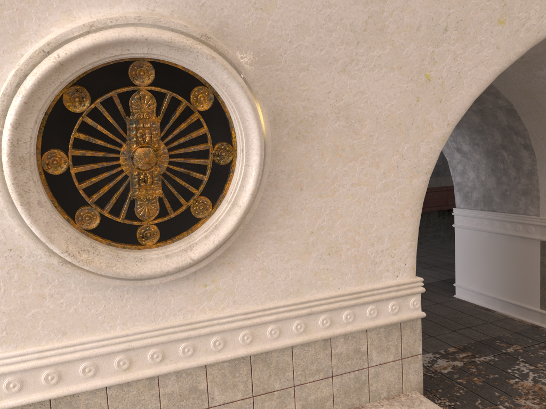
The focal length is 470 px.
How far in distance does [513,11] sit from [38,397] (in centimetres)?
308

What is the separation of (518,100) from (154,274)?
4.23 meters

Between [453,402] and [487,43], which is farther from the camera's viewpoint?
[453,402]

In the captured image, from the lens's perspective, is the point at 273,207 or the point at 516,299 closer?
the point at 273,207

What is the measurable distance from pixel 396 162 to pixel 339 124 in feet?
1.53

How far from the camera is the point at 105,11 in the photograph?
1.83 meters

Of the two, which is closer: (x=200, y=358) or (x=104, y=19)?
(x=104, y=19)

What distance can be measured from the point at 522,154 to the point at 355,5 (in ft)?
12.7

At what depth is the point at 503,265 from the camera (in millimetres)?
5705

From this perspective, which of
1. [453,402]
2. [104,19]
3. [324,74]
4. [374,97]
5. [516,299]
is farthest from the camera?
[516,299]

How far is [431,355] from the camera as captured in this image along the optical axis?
4690mm

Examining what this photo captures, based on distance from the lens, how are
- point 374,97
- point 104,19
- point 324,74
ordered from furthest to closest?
point 374,97
point 324,74
point 104,19

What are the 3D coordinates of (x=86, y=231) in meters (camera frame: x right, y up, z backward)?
(-0.85, -0.13, -2.16)

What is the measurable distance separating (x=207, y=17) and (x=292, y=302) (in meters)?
1.54

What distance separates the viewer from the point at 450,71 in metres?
2.61

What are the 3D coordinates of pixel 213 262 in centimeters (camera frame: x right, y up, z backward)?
(-31, -30, -246)

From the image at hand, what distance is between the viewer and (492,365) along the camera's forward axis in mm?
4404

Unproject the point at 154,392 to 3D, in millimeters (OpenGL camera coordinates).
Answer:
(-604, -957, -2407)

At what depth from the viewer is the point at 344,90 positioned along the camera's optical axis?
2.42m

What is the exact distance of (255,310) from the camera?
2.57m

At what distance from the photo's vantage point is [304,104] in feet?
7.78

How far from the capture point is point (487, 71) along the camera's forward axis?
271 centimetres

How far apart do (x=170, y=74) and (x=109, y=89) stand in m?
0.32
